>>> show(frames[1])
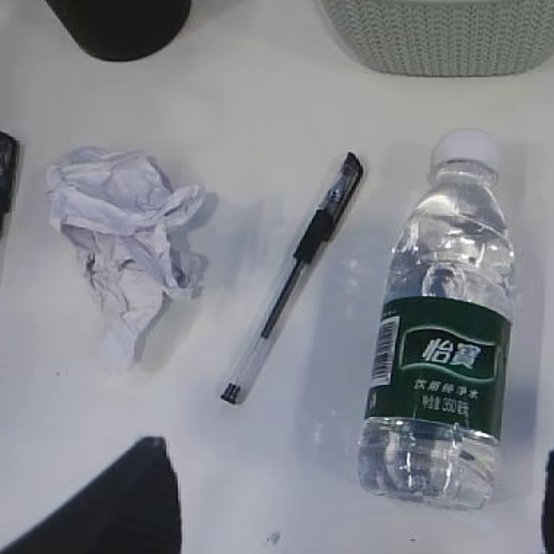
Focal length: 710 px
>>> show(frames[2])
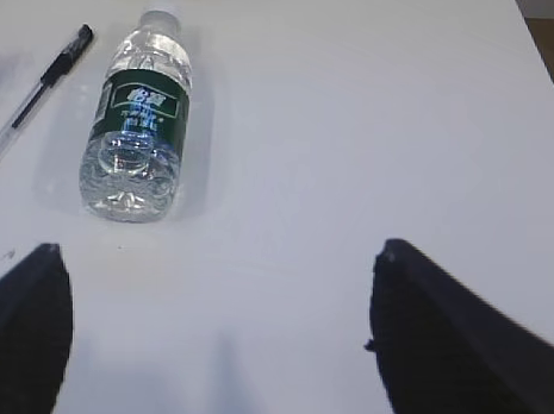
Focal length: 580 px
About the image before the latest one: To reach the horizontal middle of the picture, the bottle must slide left.
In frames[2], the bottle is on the left.
